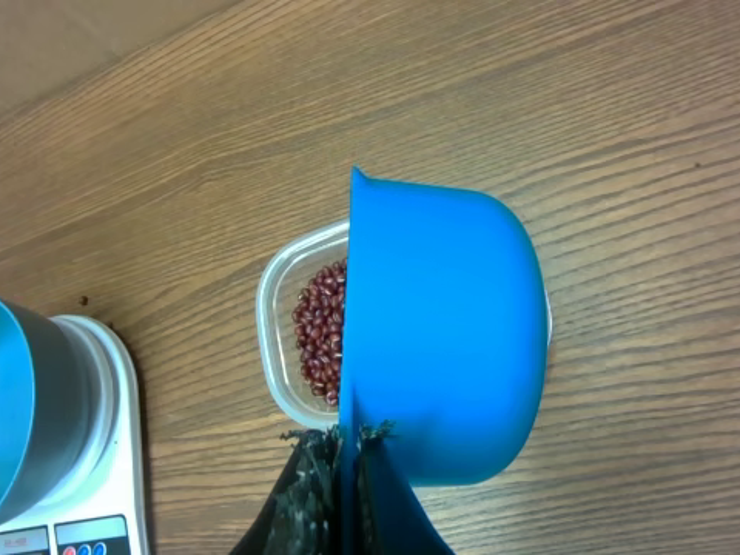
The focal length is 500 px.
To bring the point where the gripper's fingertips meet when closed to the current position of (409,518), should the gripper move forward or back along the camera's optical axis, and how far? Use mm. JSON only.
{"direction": "back", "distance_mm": 33}

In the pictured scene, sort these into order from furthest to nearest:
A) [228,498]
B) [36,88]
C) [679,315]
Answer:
[36,88], [228,498], [679,315]

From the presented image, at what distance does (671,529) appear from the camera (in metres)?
0.273

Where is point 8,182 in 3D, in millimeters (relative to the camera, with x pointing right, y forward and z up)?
(-369, 496, 97)

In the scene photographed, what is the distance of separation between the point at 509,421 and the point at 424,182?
0.899ft

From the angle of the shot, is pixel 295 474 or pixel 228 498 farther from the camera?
pixel 228 498

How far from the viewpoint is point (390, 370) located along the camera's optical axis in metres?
0.097

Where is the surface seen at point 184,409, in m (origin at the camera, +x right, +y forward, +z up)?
(-0.142, 0.378, -0.101)

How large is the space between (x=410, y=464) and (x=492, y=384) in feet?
0.077

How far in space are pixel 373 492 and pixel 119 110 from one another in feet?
1.657

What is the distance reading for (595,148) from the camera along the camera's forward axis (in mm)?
328

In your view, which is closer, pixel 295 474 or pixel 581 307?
pixel 295 474

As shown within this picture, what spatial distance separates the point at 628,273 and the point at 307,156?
242 millimetres

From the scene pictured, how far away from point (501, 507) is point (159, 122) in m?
0.417

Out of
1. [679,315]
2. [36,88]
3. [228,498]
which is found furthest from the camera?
[36,88]

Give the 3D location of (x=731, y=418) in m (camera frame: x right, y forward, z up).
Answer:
(0.196, 0.275, -0.077)

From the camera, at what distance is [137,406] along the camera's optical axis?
0.381m

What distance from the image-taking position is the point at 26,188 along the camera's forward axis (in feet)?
1.593

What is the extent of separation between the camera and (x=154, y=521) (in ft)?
1.200

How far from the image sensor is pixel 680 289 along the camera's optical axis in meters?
0.296

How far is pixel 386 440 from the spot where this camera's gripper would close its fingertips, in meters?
0.008

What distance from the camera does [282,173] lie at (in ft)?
1.304

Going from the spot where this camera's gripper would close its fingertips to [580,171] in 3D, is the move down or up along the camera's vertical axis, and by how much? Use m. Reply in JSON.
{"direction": "up", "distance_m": 0.103}

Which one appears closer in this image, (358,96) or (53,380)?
(53,380)

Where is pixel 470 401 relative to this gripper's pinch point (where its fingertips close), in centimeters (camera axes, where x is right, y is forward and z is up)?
(2.3, 0.6, 1.0)

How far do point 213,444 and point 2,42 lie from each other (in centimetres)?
41.0

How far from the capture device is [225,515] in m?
0.350
